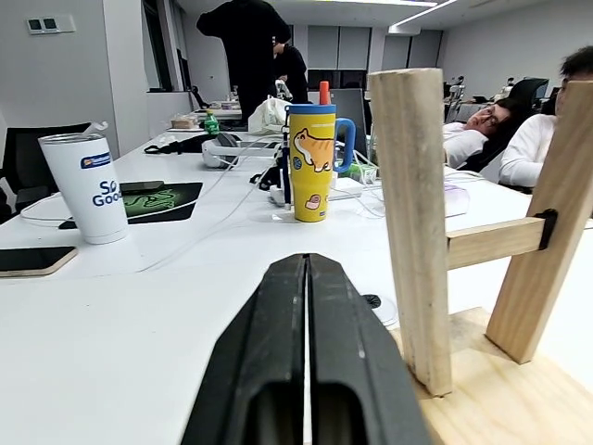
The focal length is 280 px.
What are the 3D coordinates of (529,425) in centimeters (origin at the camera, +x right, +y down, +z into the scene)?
(15.5, 12.5, 18.9)

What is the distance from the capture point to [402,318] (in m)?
0.207

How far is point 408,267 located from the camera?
0.176 meters

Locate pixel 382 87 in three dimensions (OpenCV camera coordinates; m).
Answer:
(0.040, -0.078, 0.142)

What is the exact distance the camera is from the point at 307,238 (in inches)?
19.55

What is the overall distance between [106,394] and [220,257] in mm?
232

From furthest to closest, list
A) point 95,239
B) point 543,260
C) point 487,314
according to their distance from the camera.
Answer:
point 95,239 > point 487,314 > point 543,260

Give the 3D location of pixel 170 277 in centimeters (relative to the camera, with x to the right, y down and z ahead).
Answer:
(-18.3, 4.9, 38.9)

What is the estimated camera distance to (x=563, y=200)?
0.207m

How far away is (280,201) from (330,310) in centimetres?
58.8

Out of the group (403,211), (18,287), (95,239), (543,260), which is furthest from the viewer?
(95,239)

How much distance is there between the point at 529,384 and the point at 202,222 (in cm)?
53.6

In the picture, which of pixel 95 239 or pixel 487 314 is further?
pixel 95 239

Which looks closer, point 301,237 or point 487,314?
point 487,314

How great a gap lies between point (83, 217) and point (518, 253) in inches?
22.50

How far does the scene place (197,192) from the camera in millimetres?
733

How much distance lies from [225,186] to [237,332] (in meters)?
0.764

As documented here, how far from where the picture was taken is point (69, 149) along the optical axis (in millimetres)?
404

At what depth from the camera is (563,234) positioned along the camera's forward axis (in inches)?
8.17

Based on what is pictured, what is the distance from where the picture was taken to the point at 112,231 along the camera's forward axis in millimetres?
483

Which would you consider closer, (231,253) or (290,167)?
(231,253)

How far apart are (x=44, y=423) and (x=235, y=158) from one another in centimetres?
82.5

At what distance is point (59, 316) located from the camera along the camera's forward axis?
322 millimetres
